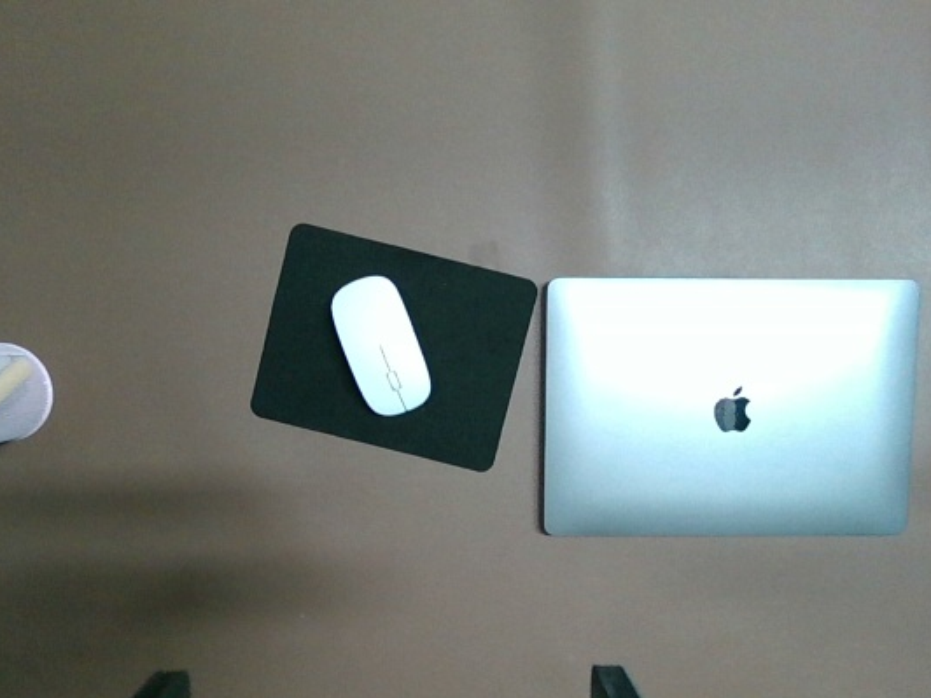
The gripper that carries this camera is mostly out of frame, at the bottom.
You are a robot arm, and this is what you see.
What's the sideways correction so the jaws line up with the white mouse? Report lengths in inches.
1.4 inches left

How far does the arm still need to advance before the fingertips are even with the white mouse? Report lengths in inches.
14.8 inches

